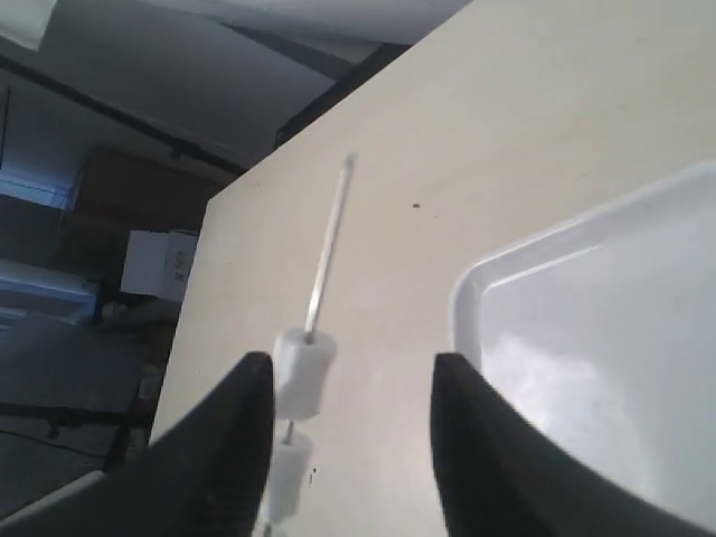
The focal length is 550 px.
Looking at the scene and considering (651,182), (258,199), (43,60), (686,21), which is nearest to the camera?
(651,182)

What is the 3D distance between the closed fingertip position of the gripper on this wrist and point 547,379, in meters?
0.211

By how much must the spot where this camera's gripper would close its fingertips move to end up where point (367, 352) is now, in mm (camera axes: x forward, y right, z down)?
(333, 10, 57)

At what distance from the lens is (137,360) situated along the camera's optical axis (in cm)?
203.7

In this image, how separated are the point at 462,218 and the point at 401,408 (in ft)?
0.472

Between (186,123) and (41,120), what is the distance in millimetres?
684

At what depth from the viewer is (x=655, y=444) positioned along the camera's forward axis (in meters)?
0.245

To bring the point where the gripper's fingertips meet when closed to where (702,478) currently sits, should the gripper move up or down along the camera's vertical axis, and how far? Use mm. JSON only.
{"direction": "down", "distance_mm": 63}

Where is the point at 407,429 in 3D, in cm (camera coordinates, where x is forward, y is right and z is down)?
(38.4, 3.6, 12.8)

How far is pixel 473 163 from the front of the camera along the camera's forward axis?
0.410 m

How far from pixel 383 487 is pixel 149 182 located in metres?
1.842

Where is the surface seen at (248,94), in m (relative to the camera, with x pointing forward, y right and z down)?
(1.304, -0.254, -0.356)

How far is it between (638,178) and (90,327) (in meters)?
2.180

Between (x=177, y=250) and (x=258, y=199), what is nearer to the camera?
(x=258, y=199)

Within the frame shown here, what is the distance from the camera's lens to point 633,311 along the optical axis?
27.1 cm

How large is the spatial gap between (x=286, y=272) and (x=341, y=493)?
27.4 cm

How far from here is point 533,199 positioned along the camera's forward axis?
35.0 cm

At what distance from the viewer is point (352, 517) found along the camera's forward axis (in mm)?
410

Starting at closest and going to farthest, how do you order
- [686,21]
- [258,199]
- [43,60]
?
[686,21] < [258,199] < [43,60]

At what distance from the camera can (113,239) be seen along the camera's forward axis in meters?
2.020

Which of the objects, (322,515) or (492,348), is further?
(322,515)

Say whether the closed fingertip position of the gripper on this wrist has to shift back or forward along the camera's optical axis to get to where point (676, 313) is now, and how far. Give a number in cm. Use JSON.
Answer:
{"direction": "forward", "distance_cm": 13.4}

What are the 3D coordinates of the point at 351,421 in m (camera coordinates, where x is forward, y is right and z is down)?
(0.445, -0.004, 0.142)

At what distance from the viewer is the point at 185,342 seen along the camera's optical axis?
3.009 feet

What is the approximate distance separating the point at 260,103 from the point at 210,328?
697mm

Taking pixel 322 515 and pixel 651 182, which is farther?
pixel 322 515

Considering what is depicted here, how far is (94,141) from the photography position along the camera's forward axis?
1.946 meters
